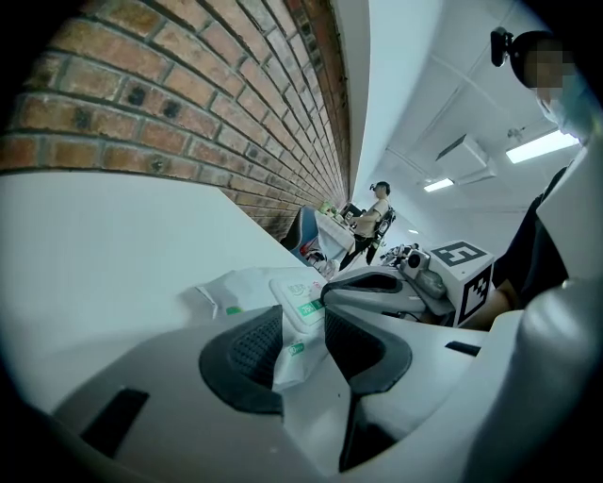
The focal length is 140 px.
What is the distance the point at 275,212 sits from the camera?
0.902 m

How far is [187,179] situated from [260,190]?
342mm

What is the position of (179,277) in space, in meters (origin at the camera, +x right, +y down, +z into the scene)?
(-0.147, 0.051, 0.137)

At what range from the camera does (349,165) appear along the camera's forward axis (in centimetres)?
169.8

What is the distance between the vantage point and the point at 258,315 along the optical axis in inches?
3.54

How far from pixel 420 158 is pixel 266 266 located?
13.328 ft

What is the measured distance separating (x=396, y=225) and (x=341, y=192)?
9.421ft

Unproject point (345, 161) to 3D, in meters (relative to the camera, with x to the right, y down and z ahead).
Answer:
(0.483, -0.814, 1.437)

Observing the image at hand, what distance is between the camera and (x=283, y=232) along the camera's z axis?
1.293 meters

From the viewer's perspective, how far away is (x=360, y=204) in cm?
454.6

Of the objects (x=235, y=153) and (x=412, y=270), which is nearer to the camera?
(x=412, y=270)

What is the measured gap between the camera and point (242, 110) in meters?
0.298

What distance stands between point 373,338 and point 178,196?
383 mm

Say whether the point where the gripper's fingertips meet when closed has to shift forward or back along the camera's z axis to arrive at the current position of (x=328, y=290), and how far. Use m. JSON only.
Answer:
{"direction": "forward", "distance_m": 0.037}

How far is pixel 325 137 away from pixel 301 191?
41.3 cm

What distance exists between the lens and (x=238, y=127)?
33.1 centimetres

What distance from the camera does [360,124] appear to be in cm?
73.2

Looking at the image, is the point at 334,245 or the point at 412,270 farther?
the point at 334,245

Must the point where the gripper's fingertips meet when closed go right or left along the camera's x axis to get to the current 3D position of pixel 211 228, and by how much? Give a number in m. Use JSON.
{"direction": "left", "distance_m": 0.181}

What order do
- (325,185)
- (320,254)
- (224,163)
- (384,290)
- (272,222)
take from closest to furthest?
(384,290) → (224,163) → (272,222) → (325,185) → (320,254)

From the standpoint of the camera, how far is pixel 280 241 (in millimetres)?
1368

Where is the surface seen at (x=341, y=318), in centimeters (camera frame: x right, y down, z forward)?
(2.8, 5.8, 8.9)

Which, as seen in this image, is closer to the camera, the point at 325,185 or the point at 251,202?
the point at 251,202

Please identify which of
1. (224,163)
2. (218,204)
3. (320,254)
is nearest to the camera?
(218,204)

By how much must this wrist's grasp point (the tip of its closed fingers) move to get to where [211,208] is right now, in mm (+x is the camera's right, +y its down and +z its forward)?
(-219, -118, 190)

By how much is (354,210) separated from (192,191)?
3.461 m

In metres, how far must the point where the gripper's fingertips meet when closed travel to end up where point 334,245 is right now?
1.718
